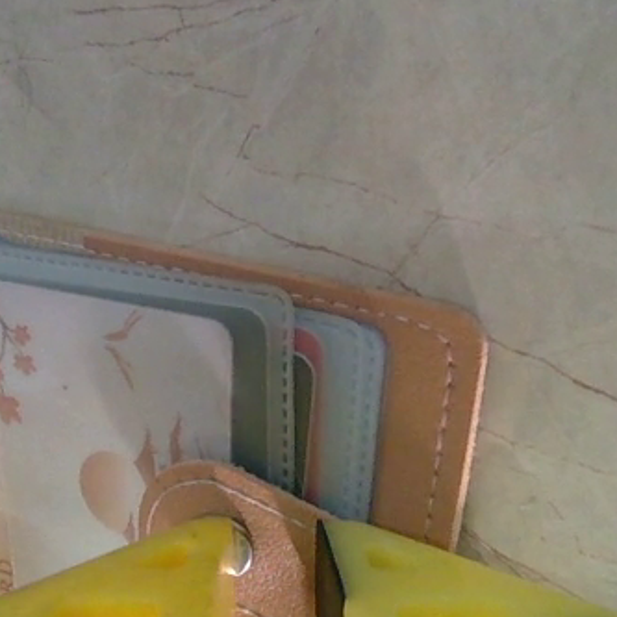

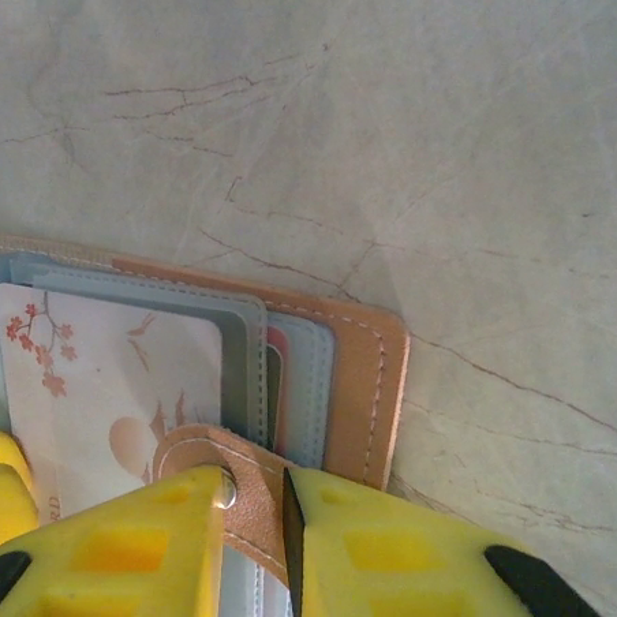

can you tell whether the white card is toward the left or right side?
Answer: Left.
